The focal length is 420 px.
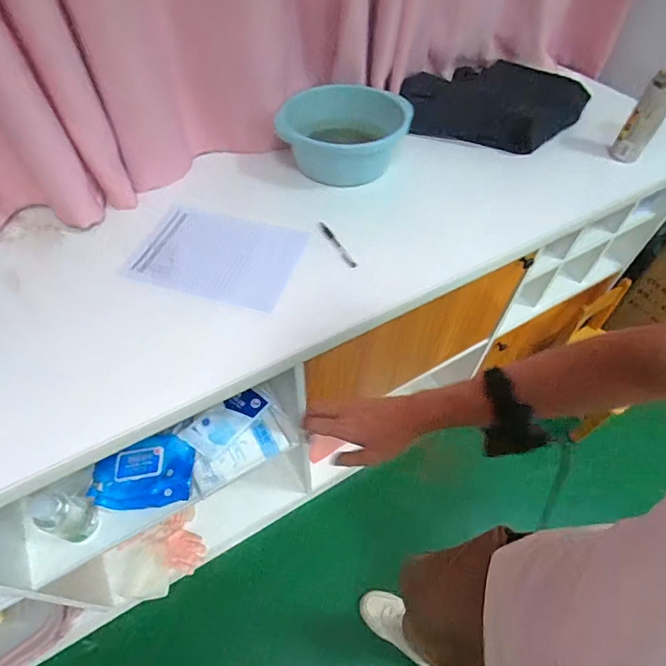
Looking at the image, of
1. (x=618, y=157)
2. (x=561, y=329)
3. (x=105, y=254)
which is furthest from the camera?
(x=561, y=329)

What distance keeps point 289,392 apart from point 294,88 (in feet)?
2.660

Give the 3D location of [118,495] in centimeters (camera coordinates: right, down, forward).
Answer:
(-44.6, 33.8, 87.9)

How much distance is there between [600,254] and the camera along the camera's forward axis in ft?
4.607

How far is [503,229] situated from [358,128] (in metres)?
0.503

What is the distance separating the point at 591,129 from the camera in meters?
1.209

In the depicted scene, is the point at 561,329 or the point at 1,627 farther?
the point at 561,329

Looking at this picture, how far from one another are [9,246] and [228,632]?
116.3 centimetres

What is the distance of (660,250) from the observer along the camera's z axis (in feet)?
4.707

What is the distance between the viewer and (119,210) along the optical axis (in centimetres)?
87.3

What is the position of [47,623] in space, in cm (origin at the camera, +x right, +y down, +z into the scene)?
(-73.8, 75.0, 108.8)

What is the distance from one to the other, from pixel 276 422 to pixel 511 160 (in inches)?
34.79

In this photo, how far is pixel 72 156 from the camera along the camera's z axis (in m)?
0.762

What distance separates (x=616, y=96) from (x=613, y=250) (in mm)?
474

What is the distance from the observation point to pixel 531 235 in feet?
3.994

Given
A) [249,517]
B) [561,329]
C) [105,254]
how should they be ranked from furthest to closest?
[561,329]
[249,517]
[105,254]

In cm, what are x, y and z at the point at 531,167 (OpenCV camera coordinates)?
(51.6, -43.1, 109.7)

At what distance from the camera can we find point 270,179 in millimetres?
981

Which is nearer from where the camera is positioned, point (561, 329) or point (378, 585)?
point (378, 585)

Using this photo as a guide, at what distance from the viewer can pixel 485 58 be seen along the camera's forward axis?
1.338 m

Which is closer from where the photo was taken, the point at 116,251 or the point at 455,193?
the point at 116,251

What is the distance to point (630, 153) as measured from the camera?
1069 mm

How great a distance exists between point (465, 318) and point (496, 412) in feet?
2.507
